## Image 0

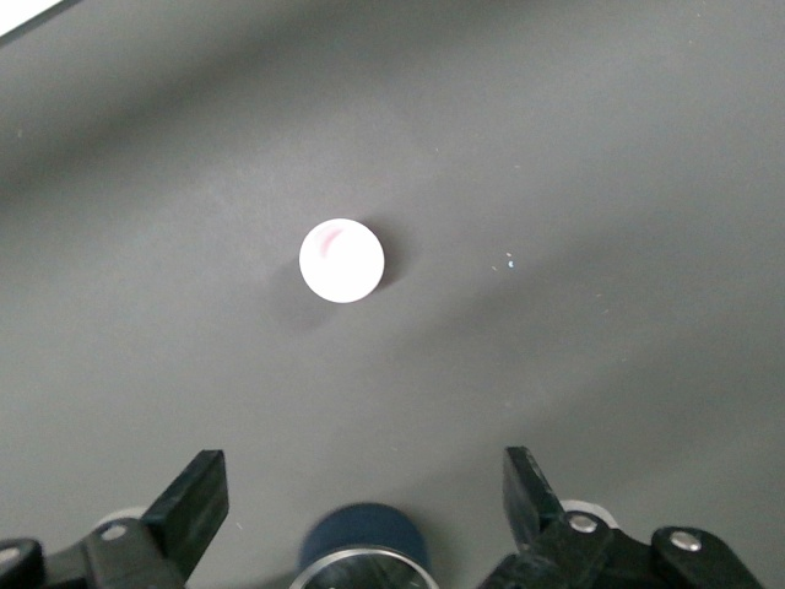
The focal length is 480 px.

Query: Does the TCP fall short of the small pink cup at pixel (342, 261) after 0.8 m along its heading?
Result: No
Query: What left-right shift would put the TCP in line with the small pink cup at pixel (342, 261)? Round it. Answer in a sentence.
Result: I'd say 0.05 m to the left.
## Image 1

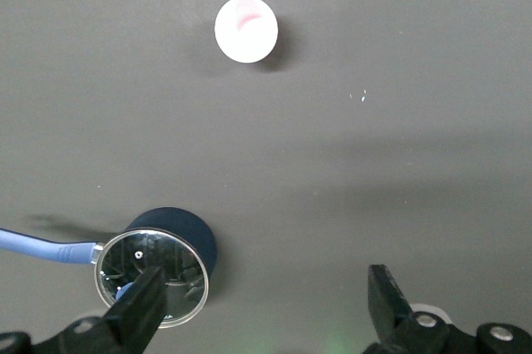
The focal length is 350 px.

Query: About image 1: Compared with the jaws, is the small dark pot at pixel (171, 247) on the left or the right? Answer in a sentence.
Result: I'm going with left.
